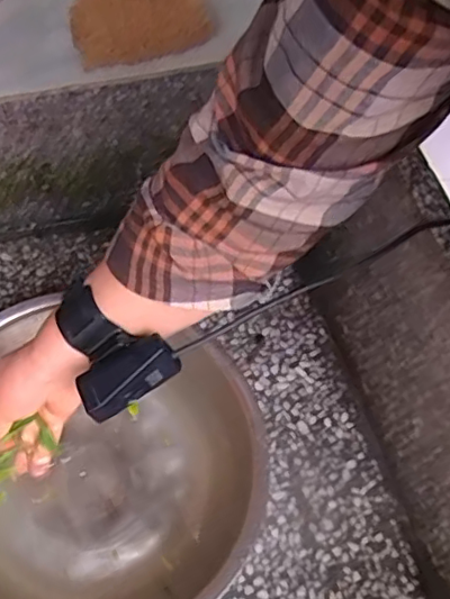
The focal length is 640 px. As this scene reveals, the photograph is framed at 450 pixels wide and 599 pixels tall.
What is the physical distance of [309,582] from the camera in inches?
22.31

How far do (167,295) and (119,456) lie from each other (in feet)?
0.745

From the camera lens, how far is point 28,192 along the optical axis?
0.655 meters

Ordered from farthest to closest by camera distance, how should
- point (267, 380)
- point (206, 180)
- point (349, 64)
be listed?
point (267, 380), point (206, 180), point (349, 64)

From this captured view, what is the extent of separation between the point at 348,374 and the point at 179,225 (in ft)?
1.055

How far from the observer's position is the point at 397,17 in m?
0.269

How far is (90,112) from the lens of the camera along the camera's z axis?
59.8cm

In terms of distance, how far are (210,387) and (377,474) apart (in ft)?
0.554

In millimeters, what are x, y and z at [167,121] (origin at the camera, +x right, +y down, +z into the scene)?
(-60, -177, 639)

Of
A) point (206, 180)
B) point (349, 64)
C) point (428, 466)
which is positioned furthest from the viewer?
point (428, 466)

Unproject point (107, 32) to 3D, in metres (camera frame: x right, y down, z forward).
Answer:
(-0.095, -0.212, 0.501)

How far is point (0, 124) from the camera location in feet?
1.879

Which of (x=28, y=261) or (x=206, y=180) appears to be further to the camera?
(x=28, y=261)

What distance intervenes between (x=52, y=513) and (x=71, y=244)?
0.295 metres

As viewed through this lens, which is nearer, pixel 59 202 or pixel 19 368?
pixel 19 368

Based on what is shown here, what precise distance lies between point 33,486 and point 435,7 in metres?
0.470

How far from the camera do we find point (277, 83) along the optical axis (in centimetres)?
32.4

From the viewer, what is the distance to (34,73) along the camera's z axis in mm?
523

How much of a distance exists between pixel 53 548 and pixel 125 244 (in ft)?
0.914

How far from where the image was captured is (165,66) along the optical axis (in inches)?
21.74

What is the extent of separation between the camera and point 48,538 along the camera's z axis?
21.02 inches

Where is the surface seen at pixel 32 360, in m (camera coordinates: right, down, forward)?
(-0.145, 0.045, 0.463)
